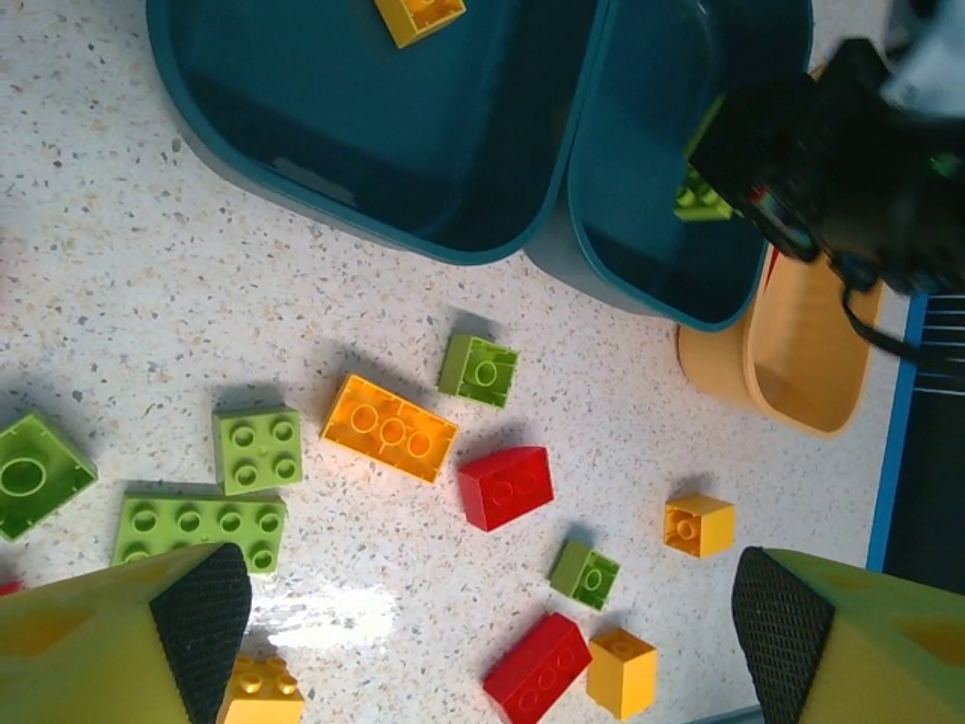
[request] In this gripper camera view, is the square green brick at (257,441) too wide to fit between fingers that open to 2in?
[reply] No
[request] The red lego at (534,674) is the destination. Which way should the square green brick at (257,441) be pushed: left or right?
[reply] right
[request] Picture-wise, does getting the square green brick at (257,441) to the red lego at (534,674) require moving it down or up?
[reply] down
